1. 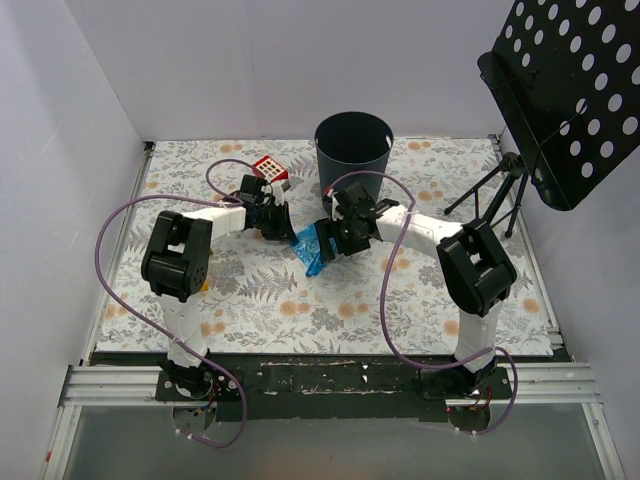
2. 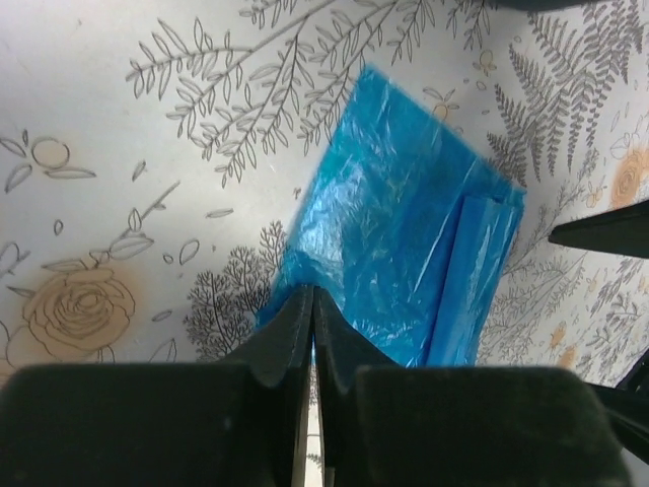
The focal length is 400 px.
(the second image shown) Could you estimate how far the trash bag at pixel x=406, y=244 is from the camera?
0.174 m
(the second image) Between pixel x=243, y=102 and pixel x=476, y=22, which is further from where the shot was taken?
Pixel x=476, y=22
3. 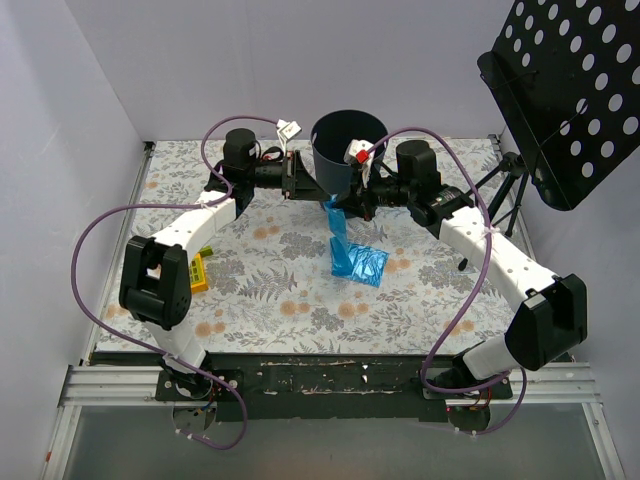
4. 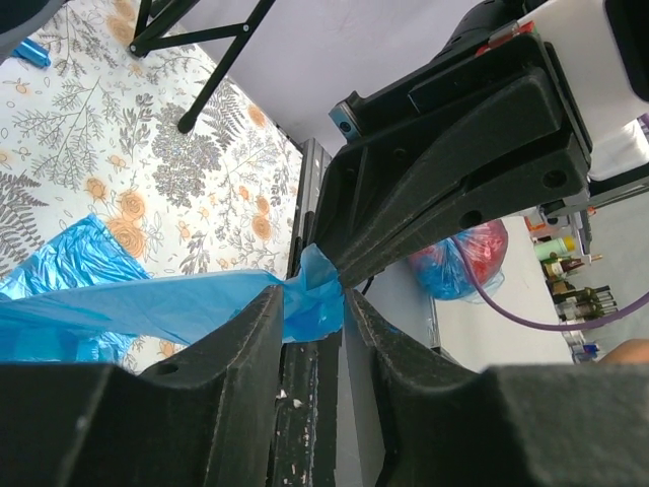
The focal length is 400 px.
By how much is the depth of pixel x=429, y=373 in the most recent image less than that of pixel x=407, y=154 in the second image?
0.089 m
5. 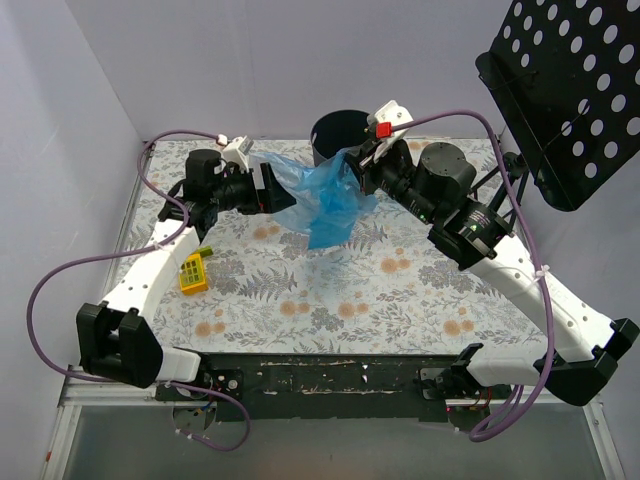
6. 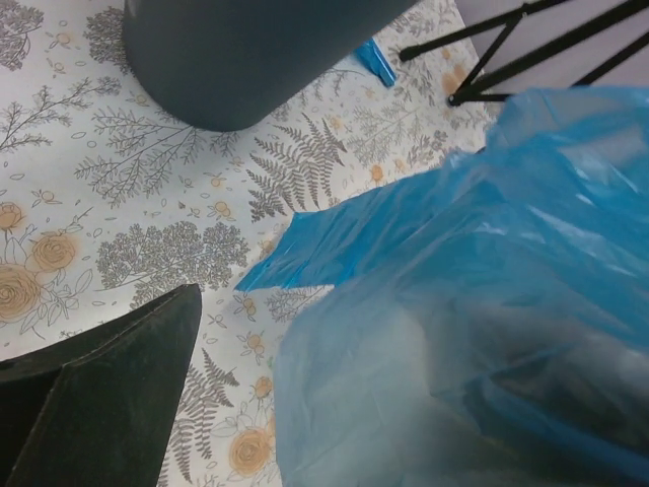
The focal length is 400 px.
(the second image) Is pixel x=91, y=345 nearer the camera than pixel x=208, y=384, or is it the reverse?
Pixel x=208, y=384
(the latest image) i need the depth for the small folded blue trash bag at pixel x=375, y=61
0.512 m
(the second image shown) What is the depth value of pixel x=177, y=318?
0.128 m
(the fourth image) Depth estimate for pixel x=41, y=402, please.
0.031 m
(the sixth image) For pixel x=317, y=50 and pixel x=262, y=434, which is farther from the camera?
Pixel x=262, y=434
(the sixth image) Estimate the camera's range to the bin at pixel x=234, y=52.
0.261 m
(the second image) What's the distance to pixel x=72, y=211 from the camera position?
0.104 m
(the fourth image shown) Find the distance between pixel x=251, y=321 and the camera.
0.104 m
